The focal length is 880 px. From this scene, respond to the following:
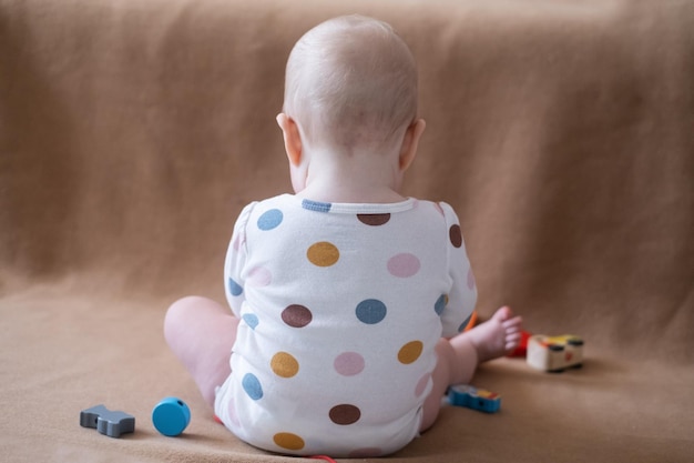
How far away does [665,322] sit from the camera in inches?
63.2

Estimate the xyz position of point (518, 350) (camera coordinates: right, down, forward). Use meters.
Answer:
(0.31, 0.21, 1.59)

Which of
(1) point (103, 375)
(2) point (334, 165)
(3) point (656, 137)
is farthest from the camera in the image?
(3) point (656, 137)

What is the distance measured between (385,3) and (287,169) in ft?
1.25

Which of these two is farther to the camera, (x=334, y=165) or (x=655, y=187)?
(x=655, y=187)

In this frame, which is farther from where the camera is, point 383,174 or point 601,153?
point 601,153

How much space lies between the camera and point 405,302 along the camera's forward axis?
1.04m

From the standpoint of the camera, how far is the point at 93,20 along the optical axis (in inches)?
70.6

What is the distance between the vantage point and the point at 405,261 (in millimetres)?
1038

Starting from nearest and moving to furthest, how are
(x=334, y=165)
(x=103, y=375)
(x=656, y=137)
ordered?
(x=334, y=165)
(x=103, y=375)
(x=656, y=137)

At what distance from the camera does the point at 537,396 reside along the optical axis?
4.56ft

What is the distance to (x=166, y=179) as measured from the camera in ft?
5.86

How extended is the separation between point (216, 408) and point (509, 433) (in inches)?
15.9

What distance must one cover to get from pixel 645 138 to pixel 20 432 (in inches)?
46.0

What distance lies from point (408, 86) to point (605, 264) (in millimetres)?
755

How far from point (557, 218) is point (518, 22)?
0.38 metres

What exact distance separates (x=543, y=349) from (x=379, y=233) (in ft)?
1.94

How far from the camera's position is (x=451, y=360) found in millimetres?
1362

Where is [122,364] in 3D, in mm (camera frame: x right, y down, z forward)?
(-361, 214, 1413)

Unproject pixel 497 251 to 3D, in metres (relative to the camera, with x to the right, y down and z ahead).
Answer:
(0.29, 0.04, 1.68)

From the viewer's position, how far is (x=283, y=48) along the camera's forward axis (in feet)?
5.70

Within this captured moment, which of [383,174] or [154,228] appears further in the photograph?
[154,228]

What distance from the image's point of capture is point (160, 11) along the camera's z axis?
69.9 inches
